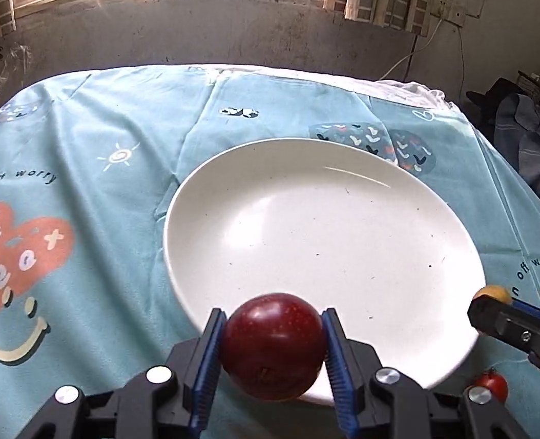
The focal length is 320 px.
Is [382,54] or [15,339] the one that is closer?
[15,339]

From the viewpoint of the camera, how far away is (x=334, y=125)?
377 mm

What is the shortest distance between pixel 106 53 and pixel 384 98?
2.816ft

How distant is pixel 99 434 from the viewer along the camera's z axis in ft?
0.20

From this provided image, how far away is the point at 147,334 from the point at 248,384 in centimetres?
10.2

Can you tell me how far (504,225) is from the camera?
0.29 metres

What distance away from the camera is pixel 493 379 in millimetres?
158

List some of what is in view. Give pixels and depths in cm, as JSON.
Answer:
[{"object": "dark red plum", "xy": [272, 344], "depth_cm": 9.4}, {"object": "blue tablecloth", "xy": [67, 167], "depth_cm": 25.0}, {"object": "empty white plate", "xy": [324, 228], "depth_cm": 26.7}]

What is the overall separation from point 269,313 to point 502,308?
0.12 m

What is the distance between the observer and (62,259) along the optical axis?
0.664ft

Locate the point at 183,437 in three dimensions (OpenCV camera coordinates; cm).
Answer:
(-2.2, 5.5, 6.3)

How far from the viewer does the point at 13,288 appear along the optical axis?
178mm

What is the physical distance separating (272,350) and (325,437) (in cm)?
10.6

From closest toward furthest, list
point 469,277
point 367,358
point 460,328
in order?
point 367,358 → point 460,328 → point 469,277

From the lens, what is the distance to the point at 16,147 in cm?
30.5

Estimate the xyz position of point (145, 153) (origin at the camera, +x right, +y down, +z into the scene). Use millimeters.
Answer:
(-127, -69, 300)

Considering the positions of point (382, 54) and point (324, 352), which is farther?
point (382, 54)

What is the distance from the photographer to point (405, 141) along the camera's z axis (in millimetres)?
368
